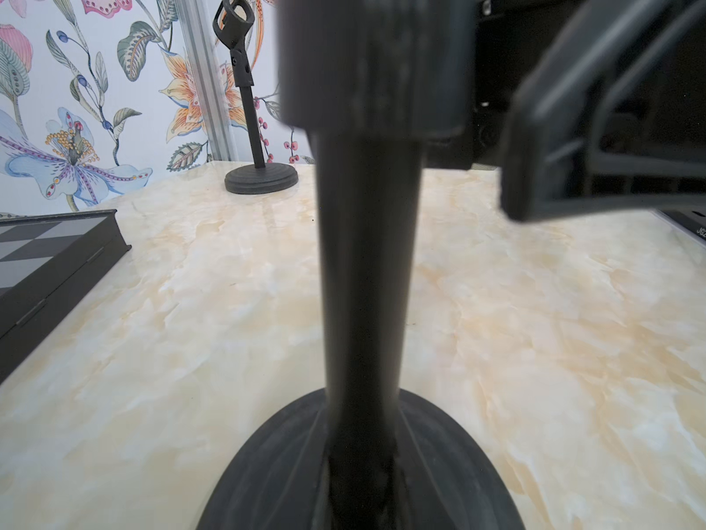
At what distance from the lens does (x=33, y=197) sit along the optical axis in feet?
1.277

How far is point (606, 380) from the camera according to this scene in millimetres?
160

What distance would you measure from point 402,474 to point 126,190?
60.0cm

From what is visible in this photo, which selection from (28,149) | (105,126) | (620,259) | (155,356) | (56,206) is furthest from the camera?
(105,126)

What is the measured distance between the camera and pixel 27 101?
0.375m

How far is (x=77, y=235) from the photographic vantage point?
0.246m

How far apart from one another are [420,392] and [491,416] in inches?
1.40

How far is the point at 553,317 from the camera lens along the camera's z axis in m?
0.201

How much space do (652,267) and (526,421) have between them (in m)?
0.209

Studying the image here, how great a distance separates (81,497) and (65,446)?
3.1 cm

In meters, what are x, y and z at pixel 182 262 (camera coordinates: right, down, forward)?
(-0.160, -0.003, 0.284)

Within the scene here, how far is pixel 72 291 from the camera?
23.1 cm

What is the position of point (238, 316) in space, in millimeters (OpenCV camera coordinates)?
(-82, 34, 216)

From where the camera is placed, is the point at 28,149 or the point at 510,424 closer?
the point at 510,424

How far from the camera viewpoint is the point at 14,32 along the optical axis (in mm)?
356

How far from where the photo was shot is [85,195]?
1.463 ft

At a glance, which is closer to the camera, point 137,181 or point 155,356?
point 155,356
